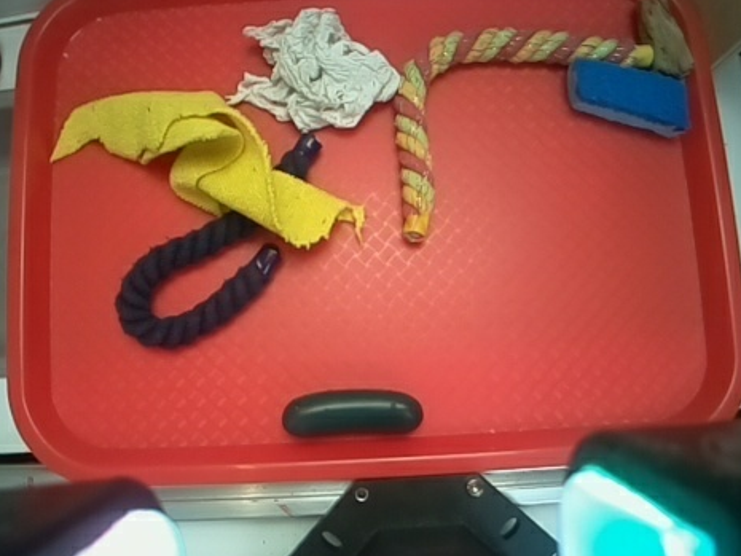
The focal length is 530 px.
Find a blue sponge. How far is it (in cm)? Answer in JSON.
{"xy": [625, 96], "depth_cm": 29.7}
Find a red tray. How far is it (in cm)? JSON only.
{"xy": [577, 333], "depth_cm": 29.8}
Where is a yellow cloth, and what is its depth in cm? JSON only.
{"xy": [220, 168], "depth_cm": 27.6}
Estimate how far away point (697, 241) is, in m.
0.301
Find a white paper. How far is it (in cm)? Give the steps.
Pixel: (319, 69)
Edge pixels: (261, 49), (389, 99)
Span in the image = sqrt((389 - 261)**2 + (99 - 49)**2) = 137 px
Real span ~ 8.4 cm
Depth = focal length * real span / span in the image = 530 * 8.4 / 137 = 32.5 cm
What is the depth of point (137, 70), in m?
0.314
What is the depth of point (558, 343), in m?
0.297
